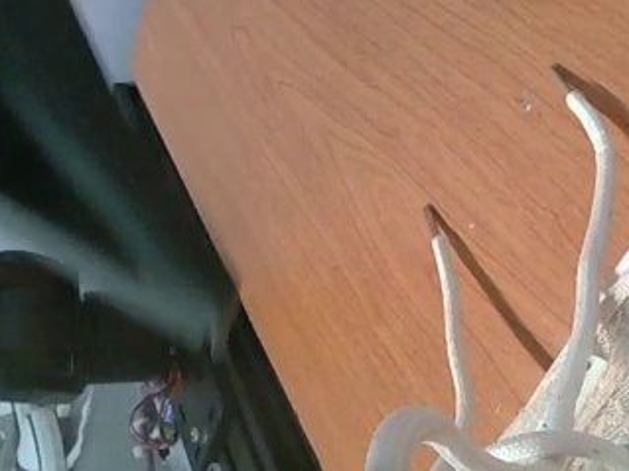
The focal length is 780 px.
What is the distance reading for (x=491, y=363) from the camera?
0.273 metres

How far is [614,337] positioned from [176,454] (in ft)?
1.419

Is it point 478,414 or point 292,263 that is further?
point 292,263

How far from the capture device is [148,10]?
66.0 cm

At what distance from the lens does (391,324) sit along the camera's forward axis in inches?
12.91

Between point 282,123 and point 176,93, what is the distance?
0.608ft

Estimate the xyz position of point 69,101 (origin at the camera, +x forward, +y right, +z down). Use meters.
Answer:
(0.112, -0.034, -0.019)

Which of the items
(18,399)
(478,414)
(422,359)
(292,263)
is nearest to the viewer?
(478,414)

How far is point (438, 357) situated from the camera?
0.300 metres

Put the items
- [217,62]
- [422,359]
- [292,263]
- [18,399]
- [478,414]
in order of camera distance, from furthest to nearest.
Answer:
[217,62]
[18,399]
[292,263]
[422,359]
[478,414]

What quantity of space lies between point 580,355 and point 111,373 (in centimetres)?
39.4

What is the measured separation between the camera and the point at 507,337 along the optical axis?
0.874 feet

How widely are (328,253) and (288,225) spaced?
0.147 ft

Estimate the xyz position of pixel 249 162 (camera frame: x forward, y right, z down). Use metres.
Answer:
(0.464, -0.038, -0.043)

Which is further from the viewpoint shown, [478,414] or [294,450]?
[294,450]

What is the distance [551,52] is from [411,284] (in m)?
0.110

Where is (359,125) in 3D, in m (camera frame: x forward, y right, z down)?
(0.360, 0.022, -0.051)

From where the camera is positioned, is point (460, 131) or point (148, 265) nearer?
point (148, 265)

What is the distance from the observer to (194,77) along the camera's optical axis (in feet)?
1.826

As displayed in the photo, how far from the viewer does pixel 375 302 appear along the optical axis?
0.339m

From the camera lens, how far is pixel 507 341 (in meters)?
0.266

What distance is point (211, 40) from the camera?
1.739 feet

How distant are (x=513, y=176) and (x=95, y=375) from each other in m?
0.334
